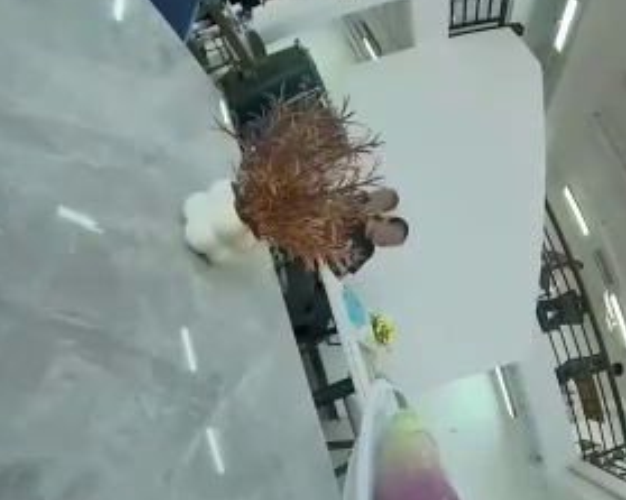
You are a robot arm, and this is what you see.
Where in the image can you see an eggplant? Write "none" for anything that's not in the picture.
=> none
Determine the distance from the table at pixel (59, 368) to the spot at pixel (445, 348). Report lengths in m. Write "none" for anything that's not in the picture.
=> Just about 3.29 metres.
How far from the spot at pixel (588, 267) is the spot at pixel (577, 113) in m?
=> Around 3.14 metres.
